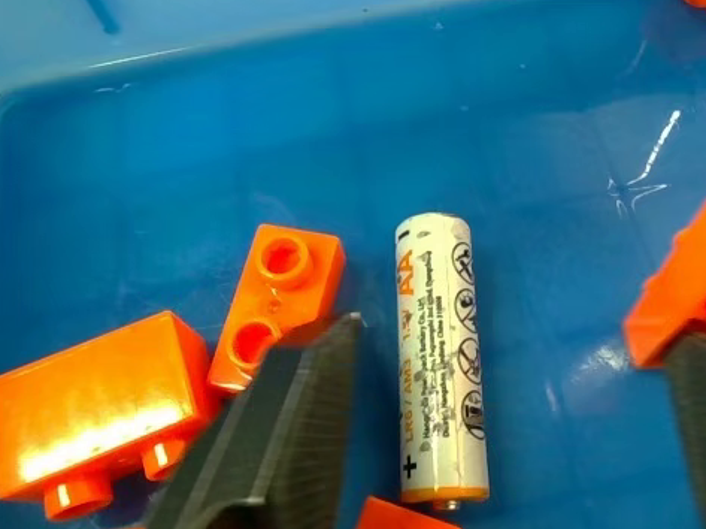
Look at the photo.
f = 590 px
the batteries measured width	1.4 cm
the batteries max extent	5.3 cm
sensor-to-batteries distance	10.5 cm
